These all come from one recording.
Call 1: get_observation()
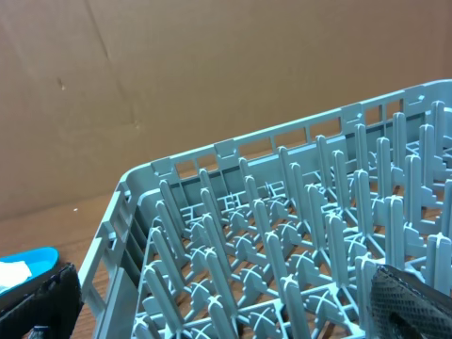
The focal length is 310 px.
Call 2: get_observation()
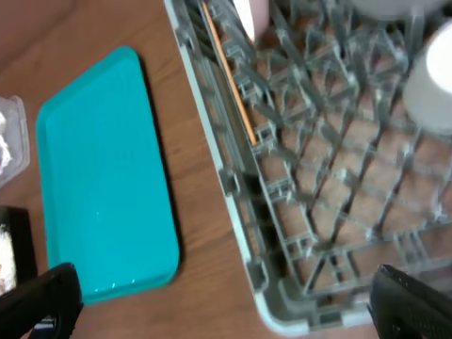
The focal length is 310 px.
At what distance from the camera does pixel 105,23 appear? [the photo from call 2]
59.8 cm.
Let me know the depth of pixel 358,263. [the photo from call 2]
32.9 cm.
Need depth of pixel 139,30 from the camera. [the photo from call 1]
51.1 cm.
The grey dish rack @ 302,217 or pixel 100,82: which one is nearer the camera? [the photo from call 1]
The grey dish rack @ 302,217.
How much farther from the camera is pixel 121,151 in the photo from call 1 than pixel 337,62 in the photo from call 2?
24.9 cm.
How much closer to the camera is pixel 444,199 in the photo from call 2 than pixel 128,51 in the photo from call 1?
22.6 cm.
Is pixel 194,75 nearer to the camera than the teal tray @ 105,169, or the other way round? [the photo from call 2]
Pixel 194,75.
